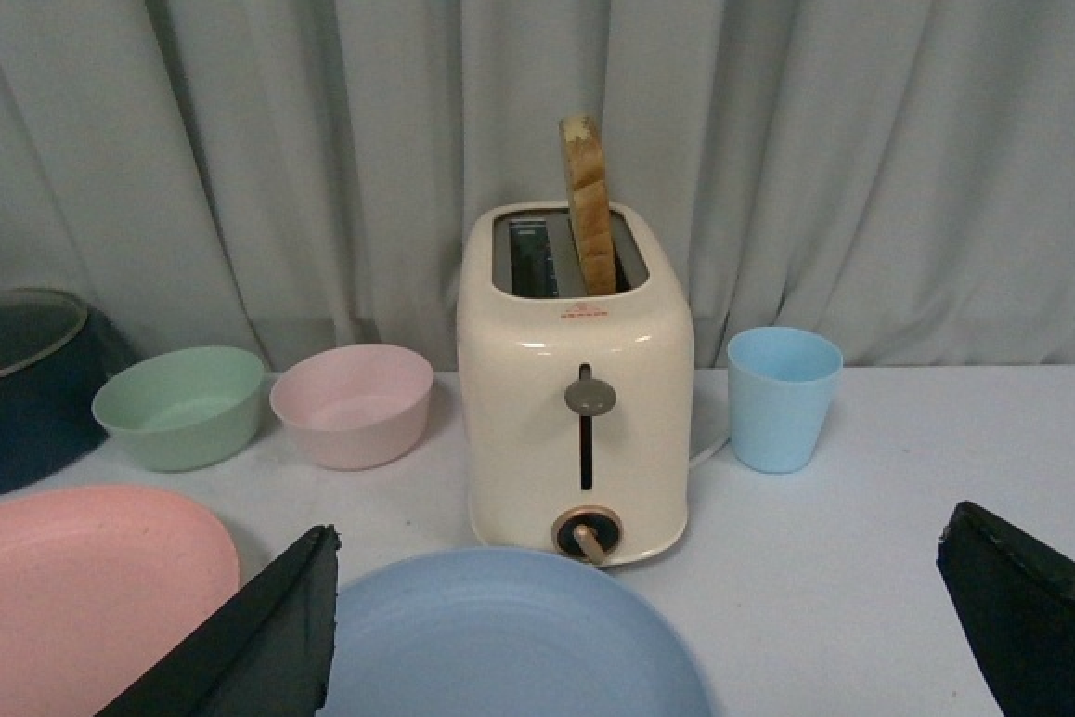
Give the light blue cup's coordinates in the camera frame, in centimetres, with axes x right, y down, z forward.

(14.4, 4.3, 49.5)

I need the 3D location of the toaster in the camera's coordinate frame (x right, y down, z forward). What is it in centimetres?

(1.2, 0.8, 35.3)

